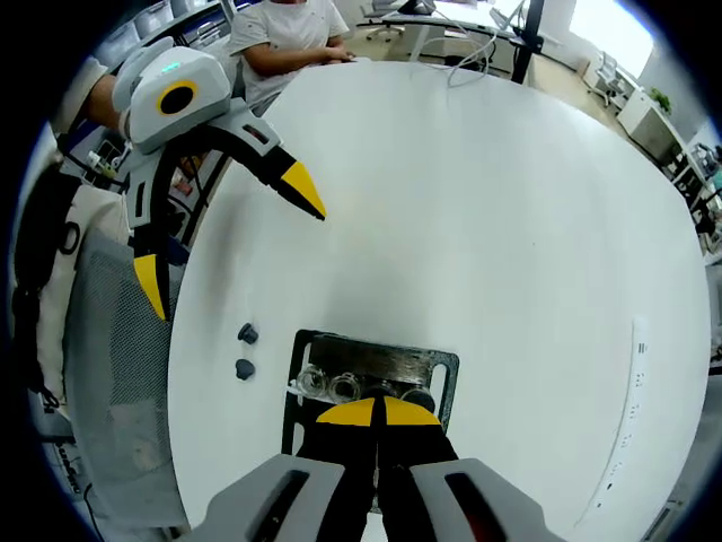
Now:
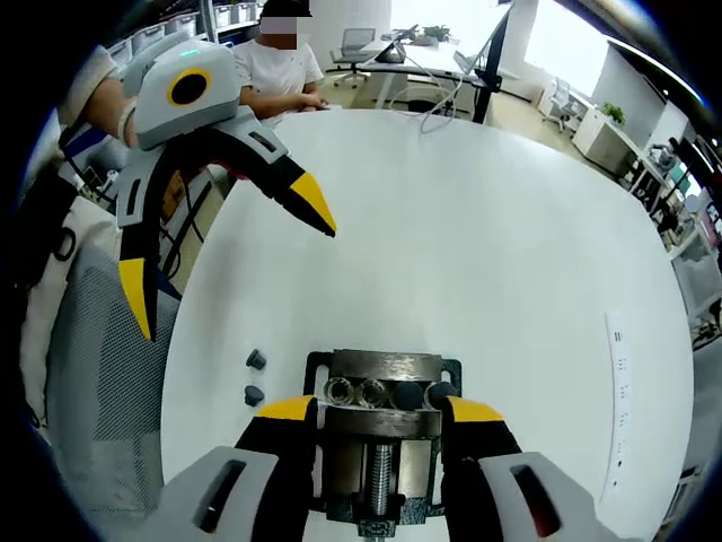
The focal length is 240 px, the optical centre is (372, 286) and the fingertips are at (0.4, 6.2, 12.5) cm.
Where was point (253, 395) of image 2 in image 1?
[244, 369]
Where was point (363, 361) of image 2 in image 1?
[344, 352]
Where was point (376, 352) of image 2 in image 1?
[359, 343]
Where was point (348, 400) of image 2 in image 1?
[320, 391]
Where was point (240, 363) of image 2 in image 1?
[235, 336]
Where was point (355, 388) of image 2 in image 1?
[330, 380]
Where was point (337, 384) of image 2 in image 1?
[314, 374]
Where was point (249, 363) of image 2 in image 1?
[241, 336]
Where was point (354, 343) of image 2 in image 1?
[349, 325]
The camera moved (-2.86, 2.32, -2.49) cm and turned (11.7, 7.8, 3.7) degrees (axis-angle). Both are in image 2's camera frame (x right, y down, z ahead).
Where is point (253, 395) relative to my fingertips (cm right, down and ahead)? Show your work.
Same point in image 1: (244, 369)
Lens distortion: large, but it has little effect on this depth
With the camera's turn undone = (244, 369) rotated by (-11.7, -7.8, -3.7) degrees = (189, 452)
Shift in x = 189 − 253 = -64 px
Pixels from centre = 189 − 372 = -183 px
Depth = (focal length × move right − pixels from centre × move ahead) / shift = (240 × (-2.86) − (-183) × (-2.49)) / (-64) = (-686.4 − 455.67) / (-64) = -1142.07 / (-64) = 17.8 cm
Right of the camera ≈ -10.6 cm
Down from the camera ≈ 9.7 cm
Offset = (right, down, depth) − fingertips = (-10.6, 9.7, 17.8) − (0.4, 6.2, 12.5) = (-11.0, 3.5, 5.3) cm
Between the fingers? no
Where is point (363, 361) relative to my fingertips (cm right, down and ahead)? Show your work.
Same point in image 1: (344, 352)
Lens distortion: small
With the camera's turn undone = (344, 352) rotated by (-11.7, -7.8, -3.7) degrees = (313, 414)
Shift in y = 414 − 361 = 53 px
Pixels from centre = 414 − 286 = 128 px
Depth = (focal length × move down − pixels from centre × move ahead) / shift = (240 × 2.32 − 128 × (-2.49)) / 53 = (556.8 − (-318.72)) / 53 = 875.52 / 53 = 16.5 cm
Right of the camera ≈ -0.7 cm
Down from the camera ≈ 5.4 cm
Offset = (right, down, depth) − fingertips = (-0.7, 5.4, 16.5) − (0.4, 6.2, 12.5) = (-1.1, -0.8, 4.0) cm
Between the fingers? no
